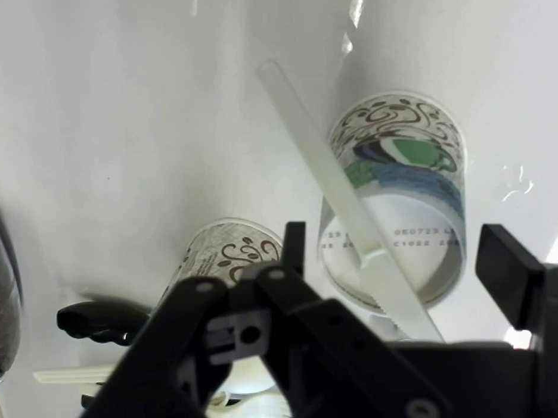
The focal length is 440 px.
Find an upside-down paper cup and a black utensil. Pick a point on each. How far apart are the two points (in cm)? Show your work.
Upside-down paper cup: at (419, 153), depth ≈ 19.6 cm
Black utensil: at (101, 321), depth ≈ 35.8 cm
Difference in the image plane ≈ 25.1 cm
Depth difference = 35.8 - 19.6 = 16.2 cm
Straight-line distance = √(difference in the image plane² + depth difference²) = √(25.1² + 16.2²) = 29.9 cm
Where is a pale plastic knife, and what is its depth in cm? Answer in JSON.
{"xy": [338, 186], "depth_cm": 16.4}
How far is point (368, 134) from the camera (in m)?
0.217
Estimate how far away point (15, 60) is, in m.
0.295
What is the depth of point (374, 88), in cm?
26.3
